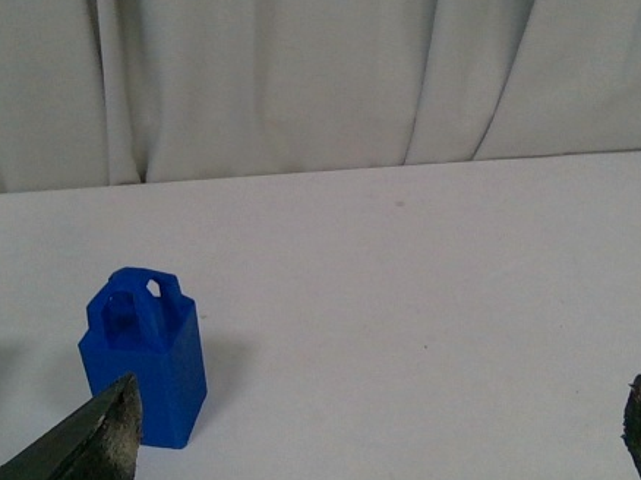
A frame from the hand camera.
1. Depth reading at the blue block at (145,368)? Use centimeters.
It's roughly 28.3 centimeters from the lens.
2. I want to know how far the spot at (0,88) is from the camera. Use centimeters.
50.9 centimeters, roughly.
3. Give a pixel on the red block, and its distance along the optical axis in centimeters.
The camera can't see the red block from here.
